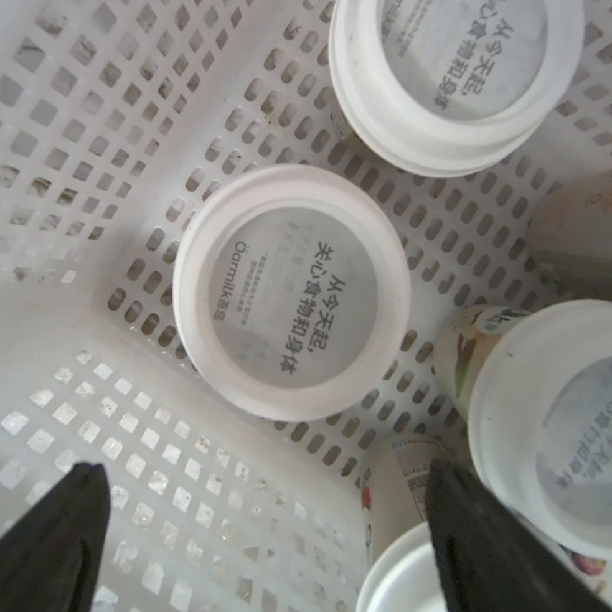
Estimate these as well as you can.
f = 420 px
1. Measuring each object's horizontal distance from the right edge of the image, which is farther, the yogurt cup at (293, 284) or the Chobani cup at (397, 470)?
the yogurt cup
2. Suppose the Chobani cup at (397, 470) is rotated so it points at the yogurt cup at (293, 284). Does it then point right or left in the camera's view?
left
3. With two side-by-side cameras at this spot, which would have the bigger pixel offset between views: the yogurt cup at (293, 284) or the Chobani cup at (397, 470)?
the yogurt cup
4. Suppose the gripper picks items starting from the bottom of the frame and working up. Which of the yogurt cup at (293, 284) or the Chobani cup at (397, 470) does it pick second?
the yogurt cup
